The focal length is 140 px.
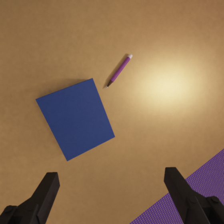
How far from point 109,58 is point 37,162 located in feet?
1.171

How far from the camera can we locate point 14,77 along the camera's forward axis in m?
0.350

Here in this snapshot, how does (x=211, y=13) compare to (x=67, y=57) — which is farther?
(x=211, y=13)

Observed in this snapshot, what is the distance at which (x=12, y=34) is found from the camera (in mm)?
336

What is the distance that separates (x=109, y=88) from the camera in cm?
43.5

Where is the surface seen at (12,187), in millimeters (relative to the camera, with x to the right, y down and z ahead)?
(-266, 203, 385)

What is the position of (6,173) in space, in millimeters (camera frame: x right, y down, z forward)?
(-275, 159, 375)

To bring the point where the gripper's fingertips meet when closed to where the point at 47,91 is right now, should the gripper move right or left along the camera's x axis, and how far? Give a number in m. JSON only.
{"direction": "left", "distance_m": 0.171}

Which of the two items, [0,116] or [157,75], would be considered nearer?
[0,116]

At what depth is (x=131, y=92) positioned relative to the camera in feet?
1.517

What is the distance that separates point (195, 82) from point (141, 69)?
237mm

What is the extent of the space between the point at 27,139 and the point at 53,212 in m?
0.239

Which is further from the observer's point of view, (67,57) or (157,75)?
(157,75)

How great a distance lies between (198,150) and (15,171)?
0.658m

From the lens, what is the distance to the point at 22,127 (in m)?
0.372

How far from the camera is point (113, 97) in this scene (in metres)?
0.444

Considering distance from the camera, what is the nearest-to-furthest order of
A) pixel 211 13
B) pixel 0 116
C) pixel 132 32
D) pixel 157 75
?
pixel 0 116
pixel 132 32
pixel 157 75
pixel 211 13

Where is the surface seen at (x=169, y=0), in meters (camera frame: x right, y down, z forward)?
(0.185, -0.356, 0.460)

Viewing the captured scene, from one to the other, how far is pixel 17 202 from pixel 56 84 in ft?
1.116

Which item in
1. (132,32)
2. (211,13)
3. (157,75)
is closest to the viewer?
(132,32)

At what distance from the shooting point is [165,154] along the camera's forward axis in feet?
1.802

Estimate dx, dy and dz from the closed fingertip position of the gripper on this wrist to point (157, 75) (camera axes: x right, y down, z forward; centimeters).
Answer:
(15.4, -18.5, 35.3)

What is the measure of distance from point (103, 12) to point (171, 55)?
0.851 feet

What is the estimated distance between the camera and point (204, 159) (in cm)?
62.9

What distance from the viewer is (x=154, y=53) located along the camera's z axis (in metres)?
0.470

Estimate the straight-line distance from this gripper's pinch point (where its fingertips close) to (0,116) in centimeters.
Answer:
35.3
